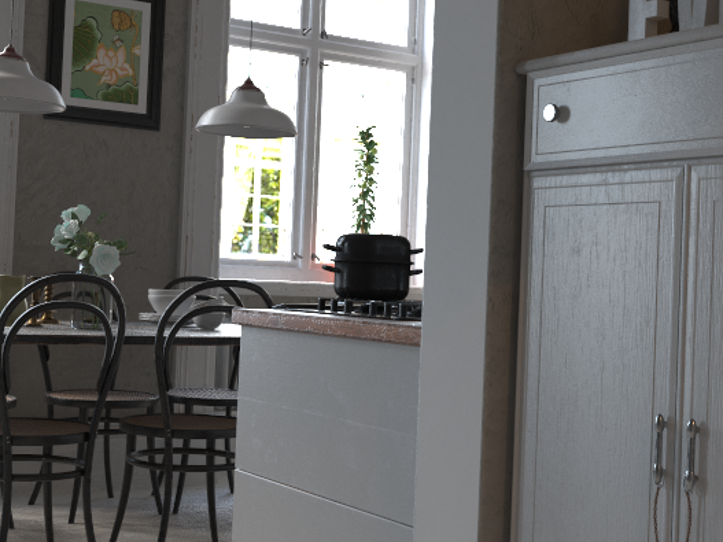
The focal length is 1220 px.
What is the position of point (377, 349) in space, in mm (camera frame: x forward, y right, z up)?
(2278, 30, -146)

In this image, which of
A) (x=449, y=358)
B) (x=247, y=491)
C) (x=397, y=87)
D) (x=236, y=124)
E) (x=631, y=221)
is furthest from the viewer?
(x=397, y=87)

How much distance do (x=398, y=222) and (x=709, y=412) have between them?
4.89 metres

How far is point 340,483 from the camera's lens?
237 centimetres

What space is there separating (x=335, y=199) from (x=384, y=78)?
3.93 ft

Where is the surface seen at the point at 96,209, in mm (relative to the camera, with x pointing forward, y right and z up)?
(5110, -1123, 262)

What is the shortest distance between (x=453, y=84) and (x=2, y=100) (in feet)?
8.24

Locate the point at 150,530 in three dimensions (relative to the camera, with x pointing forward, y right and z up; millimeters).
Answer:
(4358, -759, -930)

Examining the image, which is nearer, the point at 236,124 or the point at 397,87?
the point at 236,124

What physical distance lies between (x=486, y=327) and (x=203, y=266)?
11.6 ft

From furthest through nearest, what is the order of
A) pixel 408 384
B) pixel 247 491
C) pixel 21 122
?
pixel 21 122 → pixel 247 491 → pixel 408 384

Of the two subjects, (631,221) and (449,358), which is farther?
(449,358)

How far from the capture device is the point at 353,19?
34.6ft

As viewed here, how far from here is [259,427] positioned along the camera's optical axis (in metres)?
2.64

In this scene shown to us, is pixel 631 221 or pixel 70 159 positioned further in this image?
pixel 70 159

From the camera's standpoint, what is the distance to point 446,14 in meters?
2.05

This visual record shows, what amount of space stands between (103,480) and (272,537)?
272cm

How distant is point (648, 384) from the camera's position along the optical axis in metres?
1.71

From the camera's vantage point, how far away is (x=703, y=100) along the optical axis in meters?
1.64

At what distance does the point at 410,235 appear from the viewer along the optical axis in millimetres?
6480

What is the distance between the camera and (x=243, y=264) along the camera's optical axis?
19.5 ft

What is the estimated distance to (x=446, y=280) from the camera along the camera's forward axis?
6.65 feet

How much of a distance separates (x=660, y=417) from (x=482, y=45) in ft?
2.21
